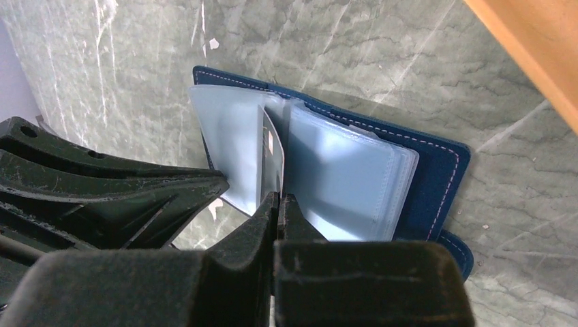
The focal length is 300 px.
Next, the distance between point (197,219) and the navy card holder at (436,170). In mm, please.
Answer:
232 mm
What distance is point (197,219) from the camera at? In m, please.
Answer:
0.285 m
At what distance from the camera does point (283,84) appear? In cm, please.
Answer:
15.3 cm
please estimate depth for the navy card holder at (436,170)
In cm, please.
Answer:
11.6 cm
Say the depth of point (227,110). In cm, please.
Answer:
17.6 cm
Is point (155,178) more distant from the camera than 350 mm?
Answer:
no
